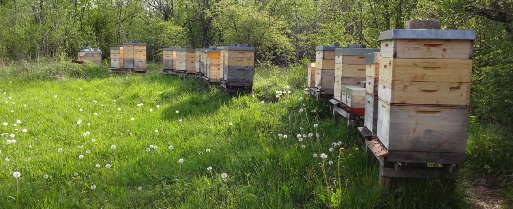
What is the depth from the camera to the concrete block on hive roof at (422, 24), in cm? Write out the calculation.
Opposite edges: (405, 24), (440, 24)
True size across the view ≈ 31.9 cm
Apparent size = 440 - 405 = 35 px
Focal length ≈ 380 px
Distance from the camera = focal length * true size / apparent size = 380 * 31.9 / 35 = 346.3 cm
